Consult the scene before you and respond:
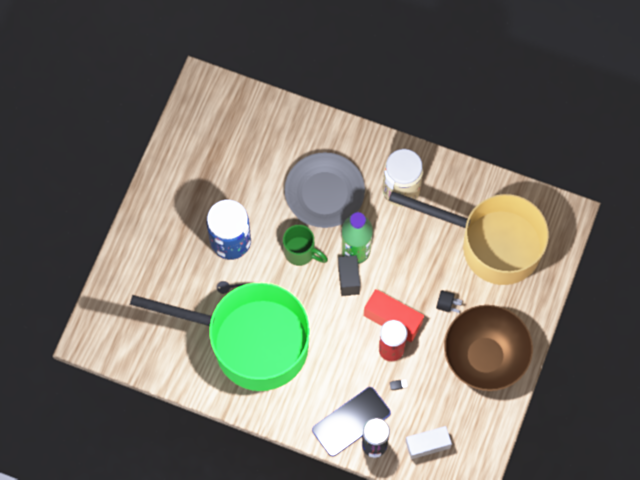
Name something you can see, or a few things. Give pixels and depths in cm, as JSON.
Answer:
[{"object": "charger", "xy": [447, 302], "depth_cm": 348.1}]

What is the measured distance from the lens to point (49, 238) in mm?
4386

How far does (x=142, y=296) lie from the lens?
353.0 centimetres

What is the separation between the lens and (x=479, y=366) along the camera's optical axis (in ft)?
11.408

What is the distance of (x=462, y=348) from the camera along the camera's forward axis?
348.6 cm

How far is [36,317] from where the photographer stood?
14.167 ft

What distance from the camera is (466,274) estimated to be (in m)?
3.544

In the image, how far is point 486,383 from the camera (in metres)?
3.450

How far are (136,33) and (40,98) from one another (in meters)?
0.313

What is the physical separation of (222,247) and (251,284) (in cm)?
11.2

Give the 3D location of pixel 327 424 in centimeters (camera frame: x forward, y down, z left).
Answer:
(343.5, 37.4, -1.5)

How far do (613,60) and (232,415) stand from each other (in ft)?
5.520

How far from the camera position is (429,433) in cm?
339.2

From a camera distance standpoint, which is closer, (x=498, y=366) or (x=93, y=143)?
(x=498, y=366)

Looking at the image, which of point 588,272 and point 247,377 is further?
point 588,272

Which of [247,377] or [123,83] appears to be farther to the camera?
[123,83]

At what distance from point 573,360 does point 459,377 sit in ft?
3.065

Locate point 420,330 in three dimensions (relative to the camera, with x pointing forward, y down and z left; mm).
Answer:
(3506, 187, -208)
